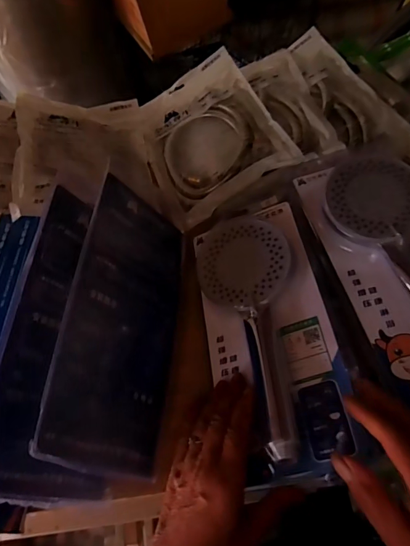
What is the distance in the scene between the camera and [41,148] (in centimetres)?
52.3

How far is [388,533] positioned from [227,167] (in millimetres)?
421

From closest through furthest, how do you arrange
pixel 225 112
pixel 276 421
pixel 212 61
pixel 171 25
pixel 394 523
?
pixel 394 523
pixel 276 421
pixel 225 112
pixel 212 61
pixel 171 25

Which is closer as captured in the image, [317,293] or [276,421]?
[276,421]

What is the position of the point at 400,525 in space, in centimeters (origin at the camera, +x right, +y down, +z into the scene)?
(11.9, 15.4, 23.2)

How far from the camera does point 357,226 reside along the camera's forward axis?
0.39m

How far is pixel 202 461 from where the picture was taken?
303 millimetres

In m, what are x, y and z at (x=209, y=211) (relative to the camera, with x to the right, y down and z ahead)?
(0.007, -0.082, 0.506)

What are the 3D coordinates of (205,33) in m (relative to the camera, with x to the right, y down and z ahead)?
(0.003, -0.955, 1.513)

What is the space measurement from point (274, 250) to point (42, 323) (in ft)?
0.77

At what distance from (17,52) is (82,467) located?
1799mm

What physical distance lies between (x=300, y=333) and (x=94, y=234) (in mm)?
224

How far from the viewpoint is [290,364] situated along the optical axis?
1.191 feet

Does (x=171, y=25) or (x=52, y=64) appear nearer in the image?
(x=171, y=25)

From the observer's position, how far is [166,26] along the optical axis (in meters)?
1.44

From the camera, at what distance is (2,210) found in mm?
458

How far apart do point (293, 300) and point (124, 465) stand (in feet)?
0.72

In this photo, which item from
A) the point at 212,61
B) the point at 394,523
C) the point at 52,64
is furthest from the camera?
the point at 52,64

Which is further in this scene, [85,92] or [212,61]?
[85,92]

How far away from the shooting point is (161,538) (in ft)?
0.94

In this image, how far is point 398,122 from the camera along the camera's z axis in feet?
1.66

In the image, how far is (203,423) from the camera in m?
0.33

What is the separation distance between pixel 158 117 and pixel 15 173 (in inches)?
10.60
